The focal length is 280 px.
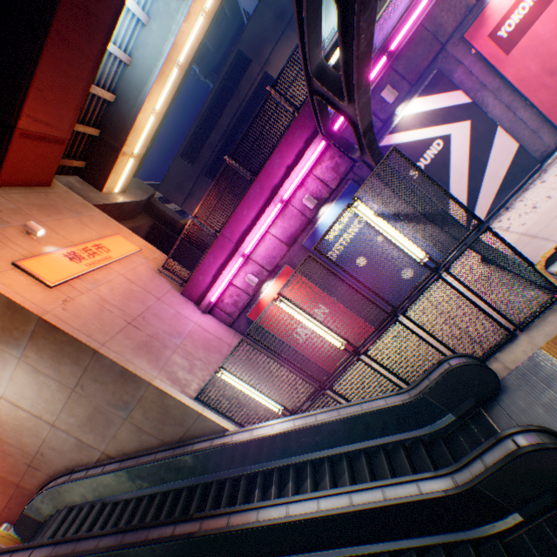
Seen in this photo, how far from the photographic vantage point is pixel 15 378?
721cm

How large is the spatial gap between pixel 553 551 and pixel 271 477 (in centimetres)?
495

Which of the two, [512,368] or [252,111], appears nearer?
[512,368]

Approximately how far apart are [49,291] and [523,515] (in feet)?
34.9

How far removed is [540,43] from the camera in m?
7.62

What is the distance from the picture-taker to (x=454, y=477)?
174 inches

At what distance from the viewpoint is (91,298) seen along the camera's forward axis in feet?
26.0

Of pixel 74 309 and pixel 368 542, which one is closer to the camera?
pixel 368 542

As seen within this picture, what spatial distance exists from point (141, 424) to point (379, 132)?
1091cm

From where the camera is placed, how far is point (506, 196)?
8875mm

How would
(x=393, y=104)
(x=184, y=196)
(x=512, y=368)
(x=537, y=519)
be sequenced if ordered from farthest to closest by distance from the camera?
(x=184, y=196) → (x=393, y=104) → (x=512, y=368) → (x=537, y=519)

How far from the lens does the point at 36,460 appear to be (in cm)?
813

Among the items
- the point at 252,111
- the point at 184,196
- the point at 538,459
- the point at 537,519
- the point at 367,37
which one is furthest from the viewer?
the point at 184,196

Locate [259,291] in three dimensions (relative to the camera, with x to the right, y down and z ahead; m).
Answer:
(-0.71, 0.48, 10.59)

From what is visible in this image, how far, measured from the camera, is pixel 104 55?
9.62m

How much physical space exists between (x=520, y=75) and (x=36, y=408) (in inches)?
639

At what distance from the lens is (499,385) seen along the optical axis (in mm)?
5895

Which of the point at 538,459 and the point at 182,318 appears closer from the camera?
the point at 538,459

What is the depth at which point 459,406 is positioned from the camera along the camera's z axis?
6004 mm

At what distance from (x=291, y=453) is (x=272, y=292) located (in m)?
5.25

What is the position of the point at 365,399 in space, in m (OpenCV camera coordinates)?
(2.05, 2.83, 6.53)

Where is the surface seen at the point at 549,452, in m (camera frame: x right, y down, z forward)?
(3.75, 2.41, 3.85)

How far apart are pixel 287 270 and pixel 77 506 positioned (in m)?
9.20
